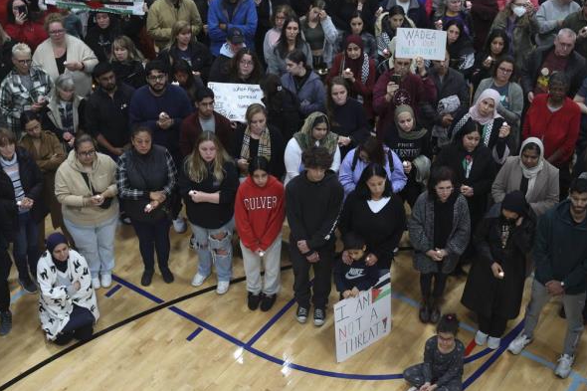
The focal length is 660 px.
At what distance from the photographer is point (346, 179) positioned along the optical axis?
19.5 ft

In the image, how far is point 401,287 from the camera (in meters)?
6.49

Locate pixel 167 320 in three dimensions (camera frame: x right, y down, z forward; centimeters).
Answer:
(-115, 115, 606)

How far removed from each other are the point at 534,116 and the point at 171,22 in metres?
4.36

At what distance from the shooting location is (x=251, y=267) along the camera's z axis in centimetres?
603

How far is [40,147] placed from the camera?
6.23m

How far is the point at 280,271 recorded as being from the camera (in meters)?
6.43

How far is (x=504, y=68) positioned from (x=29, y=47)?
4.95 m

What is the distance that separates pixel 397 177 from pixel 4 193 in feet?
11.2

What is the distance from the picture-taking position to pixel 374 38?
8.08m

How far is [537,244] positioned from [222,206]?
269cm

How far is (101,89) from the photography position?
6.62 metres

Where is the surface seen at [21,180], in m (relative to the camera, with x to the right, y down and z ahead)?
(-2.40, -0.13, 5.83)

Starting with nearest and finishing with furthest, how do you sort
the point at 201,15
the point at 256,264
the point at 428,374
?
the point at 428,374 < the point at 256,264 < the point at 201,15

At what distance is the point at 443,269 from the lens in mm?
5737

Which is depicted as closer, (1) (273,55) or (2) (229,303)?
(2) (229,303)

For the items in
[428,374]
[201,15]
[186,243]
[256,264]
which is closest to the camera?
[428,374]

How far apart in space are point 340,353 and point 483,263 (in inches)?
55.4

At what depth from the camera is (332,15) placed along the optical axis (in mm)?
8357

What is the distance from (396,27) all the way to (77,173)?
4.03 m

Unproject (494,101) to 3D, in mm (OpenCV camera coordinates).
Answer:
(1845, -857, 6047)

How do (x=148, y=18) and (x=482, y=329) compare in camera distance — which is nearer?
(x=482, y=329)
